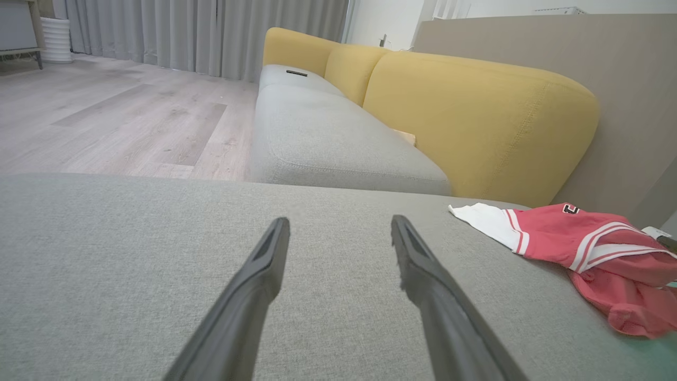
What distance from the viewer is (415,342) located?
0.716 feet

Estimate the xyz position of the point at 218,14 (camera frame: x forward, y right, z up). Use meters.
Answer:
(2.873, -1.378, 2.160)

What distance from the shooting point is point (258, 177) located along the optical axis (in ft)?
2.161

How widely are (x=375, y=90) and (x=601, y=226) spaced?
1.318 m

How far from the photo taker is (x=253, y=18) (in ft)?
9.777

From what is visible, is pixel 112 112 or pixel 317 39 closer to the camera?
pixel 112 112

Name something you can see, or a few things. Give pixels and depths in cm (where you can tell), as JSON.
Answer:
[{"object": "garment", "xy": [586, 248], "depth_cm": 33.9}, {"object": "yellow backrest", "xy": [475, 117], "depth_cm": 76.9}, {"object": "beige wall panel", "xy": [624, 64]}]

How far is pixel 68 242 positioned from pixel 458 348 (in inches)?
12.88

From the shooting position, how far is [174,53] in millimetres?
2947

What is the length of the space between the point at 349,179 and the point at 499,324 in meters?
0.459

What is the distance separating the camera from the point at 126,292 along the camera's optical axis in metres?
0.199

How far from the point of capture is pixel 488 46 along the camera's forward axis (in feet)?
3.733

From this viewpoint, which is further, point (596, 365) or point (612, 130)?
point (612, 130)

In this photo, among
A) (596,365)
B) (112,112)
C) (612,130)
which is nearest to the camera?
(596,365)

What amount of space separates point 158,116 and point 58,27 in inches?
67.61

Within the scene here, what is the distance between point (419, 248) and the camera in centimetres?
8.4

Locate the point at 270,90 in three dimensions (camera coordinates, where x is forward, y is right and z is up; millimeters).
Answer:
(1281, -342, 560)

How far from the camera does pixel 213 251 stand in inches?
10.03
